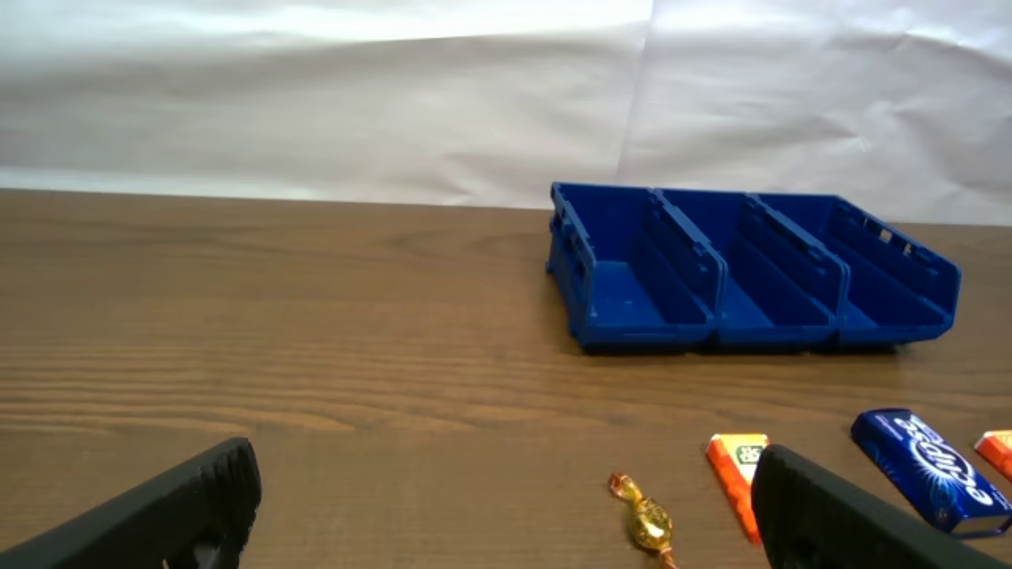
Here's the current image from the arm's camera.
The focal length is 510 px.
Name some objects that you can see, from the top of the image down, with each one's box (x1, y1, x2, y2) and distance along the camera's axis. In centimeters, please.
1. blue plastic bin: [547, 183, 724, 348]; 50.1 cm
2. blue plastic bin: [659, 190, 849, 348]; 42.9 cm
3. blue plastic bin: [761, 194, 960, 345]; 42.4 cm
4. dark blue box: [851, 409, 1012, 537]; 28.1 cm
5. gold wrapped candy: [609, 473, 677, 569]; 26.4 cm

